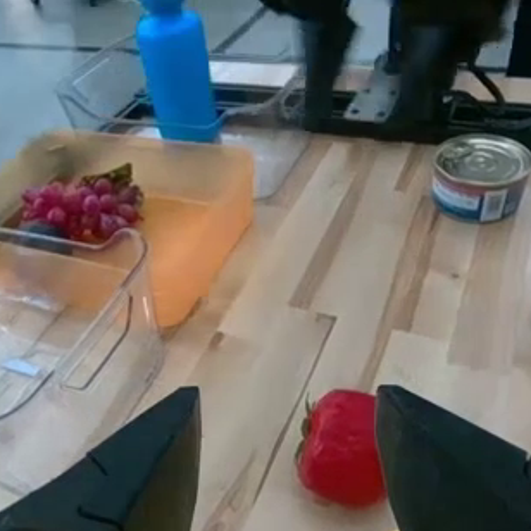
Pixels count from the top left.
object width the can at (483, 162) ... 78 mm
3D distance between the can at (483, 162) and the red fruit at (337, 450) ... 335 mm
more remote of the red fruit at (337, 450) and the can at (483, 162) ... the can
